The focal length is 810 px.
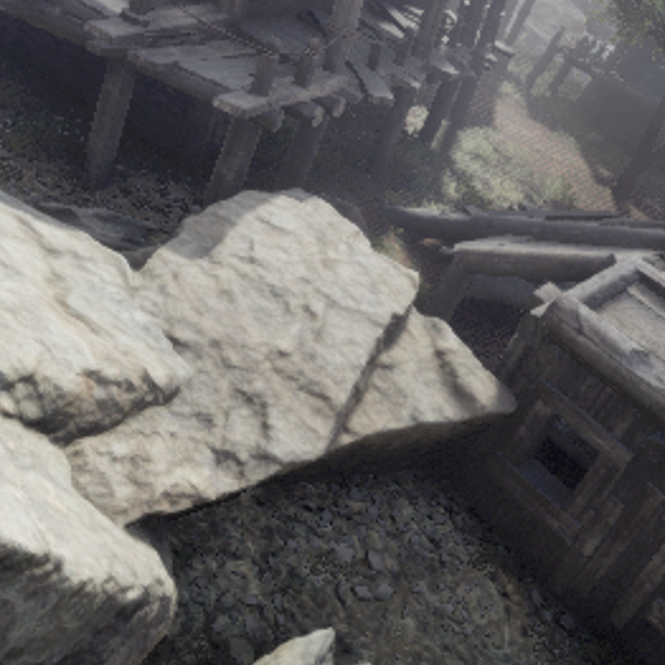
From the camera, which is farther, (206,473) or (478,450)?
(478,450)

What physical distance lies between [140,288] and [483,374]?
4.08 meters

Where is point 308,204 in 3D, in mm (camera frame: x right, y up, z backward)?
(-328, 1888, -11550)

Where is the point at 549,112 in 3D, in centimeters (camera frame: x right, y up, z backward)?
(857, 872, -3087)

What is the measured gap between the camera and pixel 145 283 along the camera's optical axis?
8375 millimetres

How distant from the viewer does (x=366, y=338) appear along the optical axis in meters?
8.80

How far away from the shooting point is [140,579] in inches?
234

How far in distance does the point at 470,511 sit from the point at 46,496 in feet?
20.0

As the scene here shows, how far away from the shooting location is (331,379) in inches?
316

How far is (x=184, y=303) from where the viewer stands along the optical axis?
8185 mm

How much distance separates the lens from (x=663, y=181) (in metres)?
29.7

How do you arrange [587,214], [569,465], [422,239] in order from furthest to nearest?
[587,214] → [422,239] → [569,465]

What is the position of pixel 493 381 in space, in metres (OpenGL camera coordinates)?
(1.92, -0.54, -9.62)

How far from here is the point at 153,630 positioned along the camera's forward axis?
20.1ft

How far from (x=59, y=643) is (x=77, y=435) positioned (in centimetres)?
166

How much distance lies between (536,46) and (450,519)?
182 ft

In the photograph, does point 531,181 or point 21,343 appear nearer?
point 21,343

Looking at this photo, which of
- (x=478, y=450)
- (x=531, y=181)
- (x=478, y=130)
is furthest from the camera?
(x=478, y=130)

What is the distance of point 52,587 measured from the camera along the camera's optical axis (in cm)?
520

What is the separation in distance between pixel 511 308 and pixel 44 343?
10.7 m

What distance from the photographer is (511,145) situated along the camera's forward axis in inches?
956

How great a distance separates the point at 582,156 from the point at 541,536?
21.1 meters
